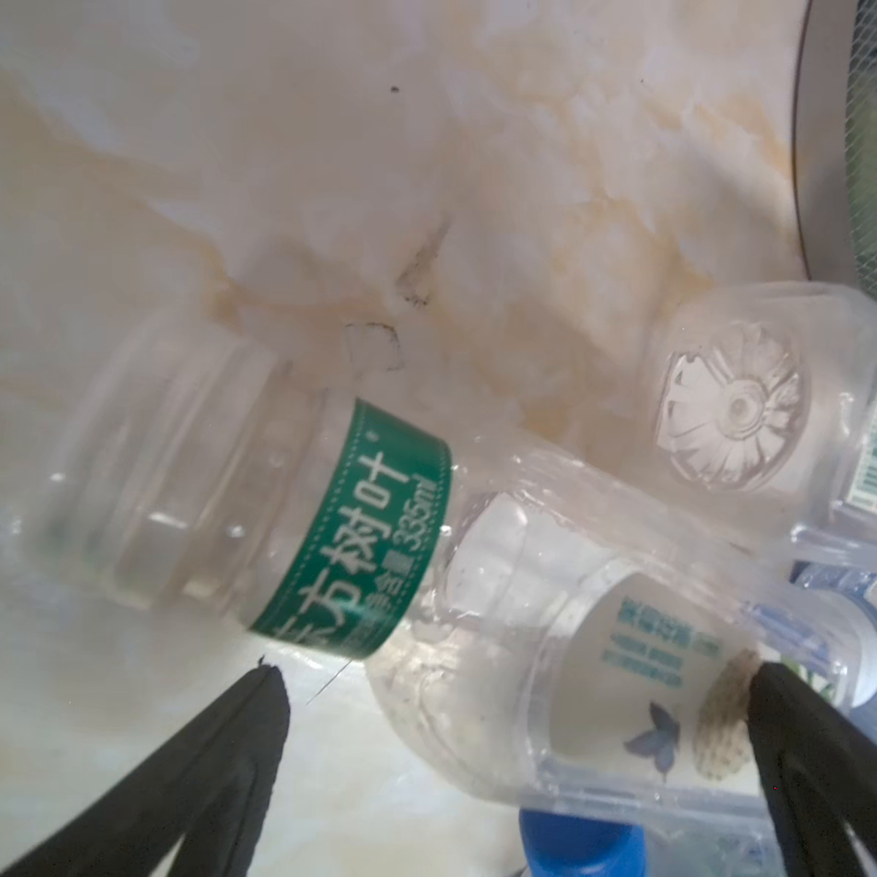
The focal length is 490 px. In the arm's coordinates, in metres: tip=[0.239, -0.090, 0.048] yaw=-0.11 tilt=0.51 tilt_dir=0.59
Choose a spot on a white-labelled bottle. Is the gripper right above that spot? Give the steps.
White-labelled bottle: at (856, 452)
Where the gripper would land: (507, 701)
Error right in the image ≈ 0.071 m
Error up in the image ≈ 0.043 m
Image right, in the arm's axes = (cos(yaw), sin(yaw)) = (cos(-0.11), sin(-0.11)) = (0.994, -0.110)
Image up, in the arm's axes = (-sin(yaw), cos(yaw)) = (0.110, 0.994)
Move = error right × image right + error up × image up = 0.071 × (0.994, -0.110) + 0.043 × (0.110, 0.994) = (0.075, 0.035) m
Goal = tip + move = (0.239, -0.090) + (0.075, 0.035) = (0.314, -0.055) m
Distance to move = √(0.075² + 0.035²) = 0.083 m
Lined up (within 0.02 m)? 0.083 ≥ 0.02, so no
